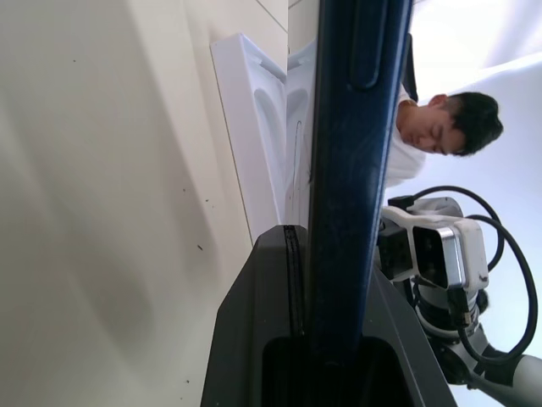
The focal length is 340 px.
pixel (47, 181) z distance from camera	10.3 centimeters.
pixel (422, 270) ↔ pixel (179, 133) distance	18.7 centimeters.
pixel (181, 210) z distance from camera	15.9 centimeters.
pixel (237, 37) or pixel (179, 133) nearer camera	Pixel (179, 133).
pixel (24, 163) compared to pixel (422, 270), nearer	Pixel (24, 163).
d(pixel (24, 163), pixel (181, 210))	7.0 centimeters.
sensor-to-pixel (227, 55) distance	22.8 centimeters.
